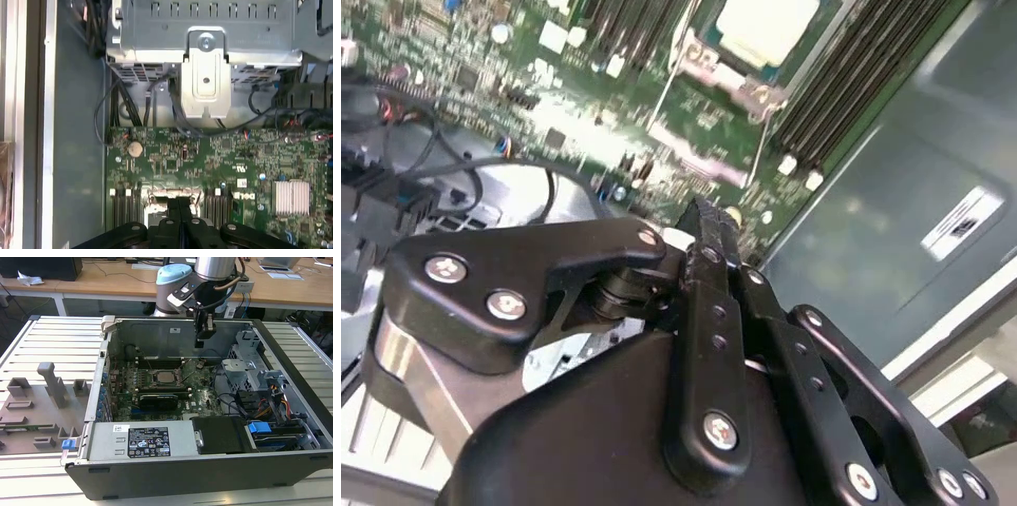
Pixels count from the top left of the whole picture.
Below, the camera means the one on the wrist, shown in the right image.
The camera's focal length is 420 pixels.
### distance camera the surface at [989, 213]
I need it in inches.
6.2 in

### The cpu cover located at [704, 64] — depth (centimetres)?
23.3 cm

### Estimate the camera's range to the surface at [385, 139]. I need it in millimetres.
248 mm

